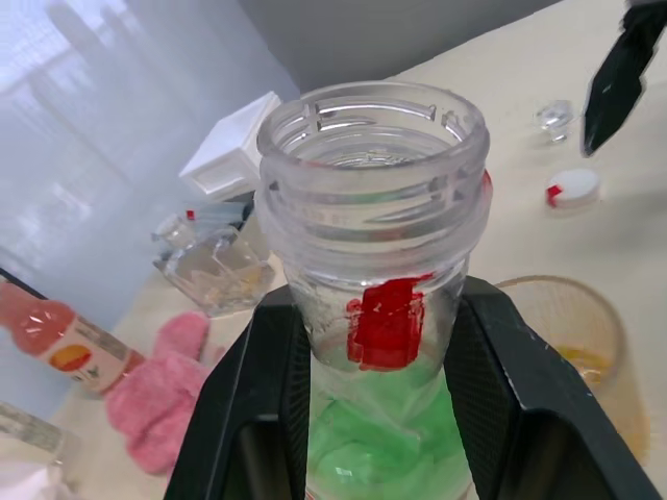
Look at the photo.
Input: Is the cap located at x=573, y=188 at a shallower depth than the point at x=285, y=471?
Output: Nope.
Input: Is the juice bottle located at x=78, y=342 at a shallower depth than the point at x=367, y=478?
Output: Nope.
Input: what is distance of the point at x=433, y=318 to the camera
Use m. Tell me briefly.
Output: The camera sees the point at x=433, y=318 at a depth of 0.070 m.
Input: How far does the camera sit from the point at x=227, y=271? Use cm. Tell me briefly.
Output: The point at x=227, y=271 lies at roughly 44.1 cm from the camera.
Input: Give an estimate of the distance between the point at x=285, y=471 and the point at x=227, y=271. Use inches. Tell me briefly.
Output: The 3D distance between the point at x=285, y=471 and the point at x=227, y=271 comes to 15.5 in.
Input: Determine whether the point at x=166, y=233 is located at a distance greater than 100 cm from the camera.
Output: Nope.
